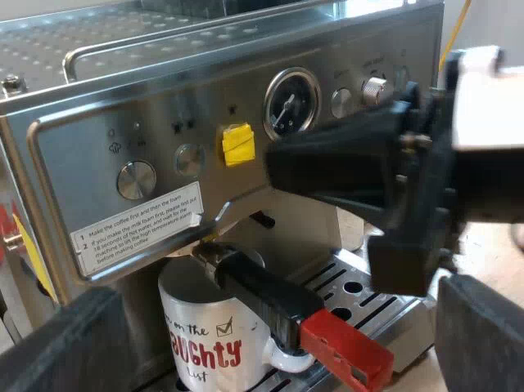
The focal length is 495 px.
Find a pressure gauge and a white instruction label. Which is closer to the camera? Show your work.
Pressure gauge: at (292, 103), depth ~ 29.1 cm
White instruction label: at (135, 229), depth ~ 24.5 cm
Compare the depths: 24.5 < 29.1
Answer: white instruction label
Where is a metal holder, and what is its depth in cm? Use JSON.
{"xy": [246, 281], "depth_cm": 28.5}
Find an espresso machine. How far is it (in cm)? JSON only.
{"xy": [97, 132], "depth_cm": 21.6}
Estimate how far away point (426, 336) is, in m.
0.472
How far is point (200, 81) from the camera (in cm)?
24.2
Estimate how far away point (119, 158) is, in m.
0.227
